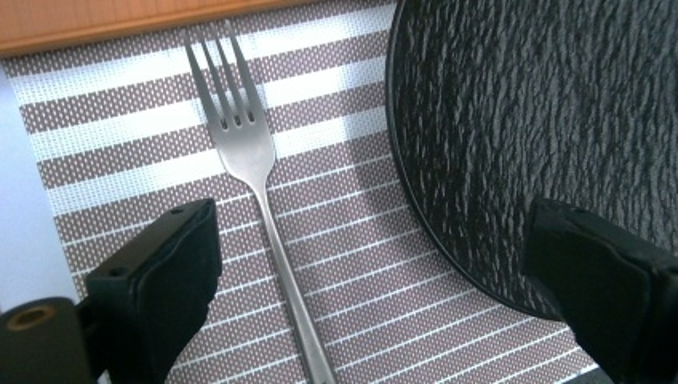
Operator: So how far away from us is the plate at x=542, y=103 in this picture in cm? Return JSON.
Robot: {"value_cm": 16.8}
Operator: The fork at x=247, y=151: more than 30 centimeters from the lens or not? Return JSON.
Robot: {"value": false}
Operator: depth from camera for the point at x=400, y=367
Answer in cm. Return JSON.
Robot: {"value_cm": 16.9}
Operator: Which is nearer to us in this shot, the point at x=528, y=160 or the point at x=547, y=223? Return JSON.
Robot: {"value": "point at x=547, y=223"}
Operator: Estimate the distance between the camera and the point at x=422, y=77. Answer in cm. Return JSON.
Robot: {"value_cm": 14.6}
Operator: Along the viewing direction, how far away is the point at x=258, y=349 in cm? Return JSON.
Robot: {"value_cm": 15.7}
